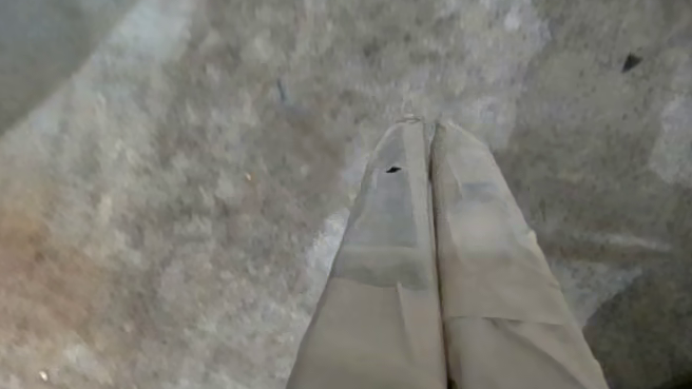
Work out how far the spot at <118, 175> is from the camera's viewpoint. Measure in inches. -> Roughly 20.7 inches.
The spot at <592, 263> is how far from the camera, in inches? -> I'd say 20.4 inches.
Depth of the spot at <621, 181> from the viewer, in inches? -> About 19.8 inches.
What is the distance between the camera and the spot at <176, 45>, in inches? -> I'd say 19.6 inches.
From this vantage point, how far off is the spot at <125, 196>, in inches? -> Around 20.8 inches.
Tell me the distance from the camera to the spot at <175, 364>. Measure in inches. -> 22.0 inches from the camera.
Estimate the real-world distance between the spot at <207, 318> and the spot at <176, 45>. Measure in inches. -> Somewhere around 8.4 inches.
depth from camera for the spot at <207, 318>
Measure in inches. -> It's roughly 21.6 inches from the lens.
